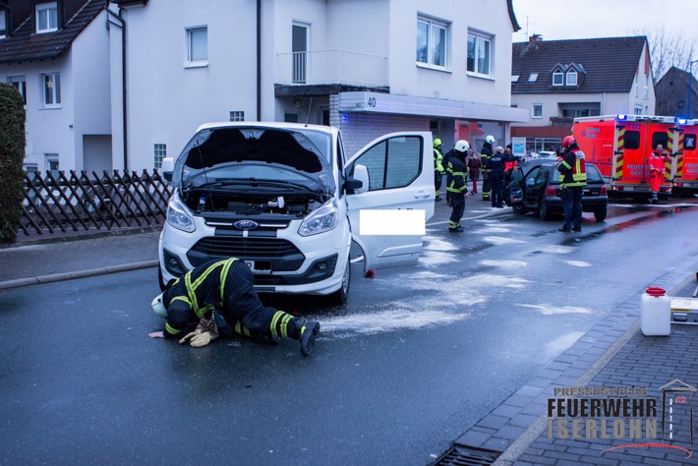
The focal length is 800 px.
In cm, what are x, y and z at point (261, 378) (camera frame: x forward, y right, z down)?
(643, -70, 118)

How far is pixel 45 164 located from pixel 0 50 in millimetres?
5136

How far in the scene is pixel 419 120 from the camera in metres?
26.8

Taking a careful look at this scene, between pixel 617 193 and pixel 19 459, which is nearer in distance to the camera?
pixel 19 459

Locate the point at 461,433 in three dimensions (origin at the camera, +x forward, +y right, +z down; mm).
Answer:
(5344, 755, 1343)

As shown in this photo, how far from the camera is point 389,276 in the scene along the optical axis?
37.5ft

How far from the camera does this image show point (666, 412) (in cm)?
538

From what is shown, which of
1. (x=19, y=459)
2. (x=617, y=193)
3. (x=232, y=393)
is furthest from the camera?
(x=617, y=193)

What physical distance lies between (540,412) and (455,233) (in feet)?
37.1

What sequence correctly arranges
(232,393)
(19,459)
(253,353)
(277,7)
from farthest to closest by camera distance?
(277,7)
(253,353)
(232,393)
(19,459)

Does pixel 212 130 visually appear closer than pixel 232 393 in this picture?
No

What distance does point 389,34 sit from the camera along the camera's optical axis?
24078 mm

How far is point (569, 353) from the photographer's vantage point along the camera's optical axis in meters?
7.11

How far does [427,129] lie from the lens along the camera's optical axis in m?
27.7

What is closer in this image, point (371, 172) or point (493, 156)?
point (371, 172)

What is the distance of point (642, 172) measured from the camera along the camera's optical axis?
83.5ft

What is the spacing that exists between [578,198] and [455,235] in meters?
2.87

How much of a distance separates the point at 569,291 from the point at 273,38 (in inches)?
588

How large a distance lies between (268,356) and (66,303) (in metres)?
3.55

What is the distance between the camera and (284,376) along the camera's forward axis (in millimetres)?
6508

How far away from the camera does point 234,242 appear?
841 cm

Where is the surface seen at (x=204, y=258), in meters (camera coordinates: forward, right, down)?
(8.40, -1.52, 0.26)

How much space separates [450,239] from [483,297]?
5947mm
